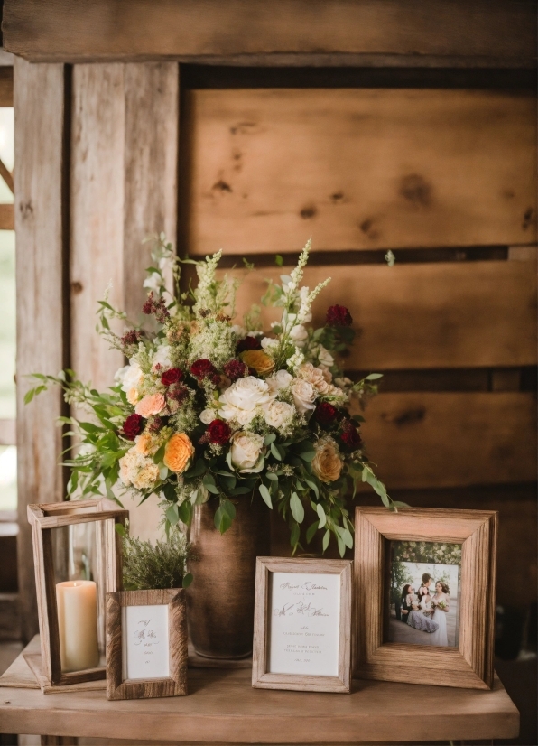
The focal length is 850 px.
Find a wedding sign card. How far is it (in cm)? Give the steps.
Pixel: (302, 624)
Edge pixels: (301, 557), (302, 689)
Size in pixels = √((302 - 301)² + (689 - 557)²) = 132 px
Real size ≈ 19.0 cm
Depth = focal length × real size / size in pixels = 850 × 19.0 / 132 = 122.3 cm
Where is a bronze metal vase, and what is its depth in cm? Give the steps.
Pixel: (225, 578)
Edge pixels: (214, 657), (236, 498)
Size in pixels = √((236 - 214)² + (657 - 498)²) = 161 px
Real size ≈ 24.2 cm
Depth = focal length × real size / size in pixels = 850 × 24.2 / 161 = 127.8 cm
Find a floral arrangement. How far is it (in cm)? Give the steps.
Pixel: (227, 406)
Edge pixels: (37, 377), (400, 504)
Size in pixels = √((400 - 37)² + (504 - 377)²) = 385 px
Real size ≈ 55.8 cm
Depth = focal length × real size / size in pixels = 850 × 55.8 / 385 = 123.2 cm
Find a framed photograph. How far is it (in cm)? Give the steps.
Pixel: (425, 596)
Edge pixels: (420, 509), (431, 683)
Size in pixels = √((431 - 420)² + (683 - 509)²) = 174 px
Real size ≈ 25.5 cm
Depth = focal length × real size / size in pixels = 850 × 25.5 / 174 = 124.6 cm
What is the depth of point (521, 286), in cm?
153.4
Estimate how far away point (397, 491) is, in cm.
153.0
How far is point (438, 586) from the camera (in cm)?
125.7
